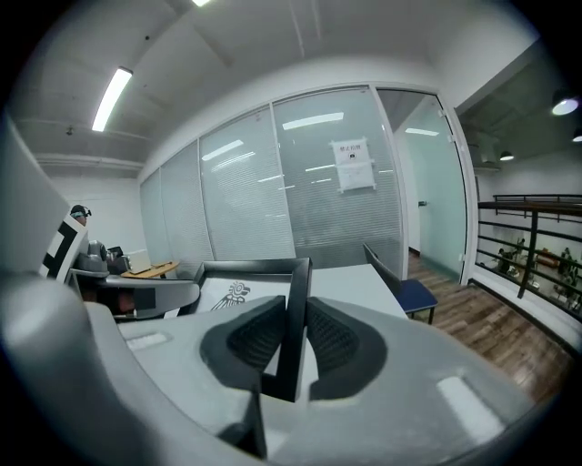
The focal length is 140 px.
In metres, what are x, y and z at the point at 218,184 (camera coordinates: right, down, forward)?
(-0.911, -0.530, 1.485)

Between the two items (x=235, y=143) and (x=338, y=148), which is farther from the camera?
(x=235, y=143)

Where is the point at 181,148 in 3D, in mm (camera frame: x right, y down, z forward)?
(-1709, -1202, 1555)

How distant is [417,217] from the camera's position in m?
1.957

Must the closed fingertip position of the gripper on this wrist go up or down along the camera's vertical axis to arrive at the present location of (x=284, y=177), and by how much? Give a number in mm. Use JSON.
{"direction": "up", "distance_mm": 559}

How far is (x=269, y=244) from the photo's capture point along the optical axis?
1.437m

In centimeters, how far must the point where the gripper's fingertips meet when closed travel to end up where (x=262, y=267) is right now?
4.1

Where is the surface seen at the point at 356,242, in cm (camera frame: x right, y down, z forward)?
(60.0, 13.5, 127.0)

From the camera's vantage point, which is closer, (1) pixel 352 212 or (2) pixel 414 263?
(1) pixel 352 212

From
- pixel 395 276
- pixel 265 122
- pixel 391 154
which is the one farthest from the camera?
pixel 265 122

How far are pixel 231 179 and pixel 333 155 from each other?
1123mm

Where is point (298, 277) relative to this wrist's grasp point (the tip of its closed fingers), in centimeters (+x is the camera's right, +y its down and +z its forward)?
(1.0, -0.9, 1.4)

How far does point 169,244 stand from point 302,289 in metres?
2.727

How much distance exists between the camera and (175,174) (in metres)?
1.639

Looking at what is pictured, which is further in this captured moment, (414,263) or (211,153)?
(414,263)

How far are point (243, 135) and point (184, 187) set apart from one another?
1131 millimetres

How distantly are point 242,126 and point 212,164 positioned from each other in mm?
589

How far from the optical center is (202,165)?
1.508m

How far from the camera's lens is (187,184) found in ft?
5.240

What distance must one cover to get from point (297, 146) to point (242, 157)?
627 mm

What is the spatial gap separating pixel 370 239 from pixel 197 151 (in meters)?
2.360

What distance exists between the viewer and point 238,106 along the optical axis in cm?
131.6

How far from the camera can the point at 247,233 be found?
1.476 meters

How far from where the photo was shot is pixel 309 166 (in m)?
1.262

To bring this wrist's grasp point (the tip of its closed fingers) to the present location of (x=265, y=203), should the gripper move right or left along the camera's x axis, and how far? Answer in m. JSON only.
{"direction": "left", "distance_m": 0.302}

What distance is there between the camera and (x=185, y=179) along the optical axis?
63.05 inches

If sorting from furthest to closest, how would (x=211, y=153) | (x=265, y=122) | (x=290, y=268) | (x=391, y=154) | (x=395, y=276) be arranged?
(x=211, y=153)
(x=265, y=122)
(x=391, y=154)
(x=395, y=276)
(x=290, y=268)
